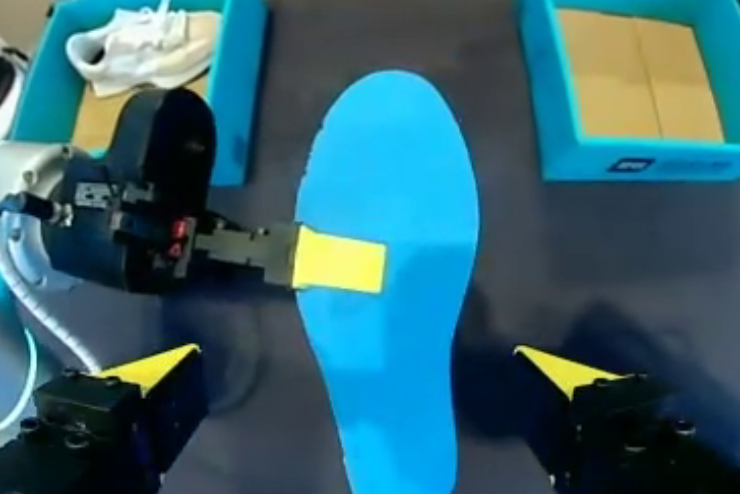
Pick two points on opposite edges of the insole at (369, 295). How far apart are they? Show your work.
Actual span ≈ 7.6 cm
Edges: (297, 295), (464, 295)
Apparent span = 464 − 297 = 167 px
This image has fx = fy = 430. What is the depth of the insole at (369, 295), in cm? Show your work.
Distance = focal length × actual span ÷ apparent span = 430 × 7.6 ÷ 167 = 19.6 cm
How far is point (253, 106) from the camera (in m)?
0.61
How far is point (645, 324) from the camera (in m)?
0.48
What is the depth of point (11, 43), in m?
1.50
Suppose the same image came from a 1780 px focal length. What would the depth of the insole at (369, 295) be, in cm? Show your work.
Distance = focal length × actual span ÷ apparent span = 1780 × 7.6 ÷ 167 = 81.0 cm
